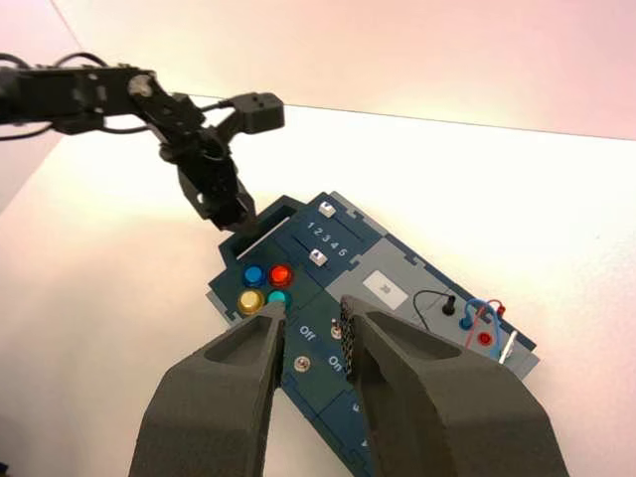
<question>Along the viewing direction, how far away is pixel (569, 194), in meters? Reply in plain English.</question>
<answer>Pixel (569, 194) lies at roughly 0.619 m from the camera.</answer>
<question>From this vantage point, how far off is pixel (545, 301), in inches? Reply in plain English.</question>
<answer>The range from the camera to pixel (545, 301) is 21.4 in.</answer>
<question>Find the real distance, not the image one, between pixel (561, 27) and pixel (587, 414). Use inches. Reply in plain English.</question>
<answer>A straight line from pixel (561, 27) to pixel (587, 414) would be 18.2 in long.</answer>
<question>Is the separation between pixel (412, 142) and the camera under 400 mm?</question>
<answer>nope</answer>
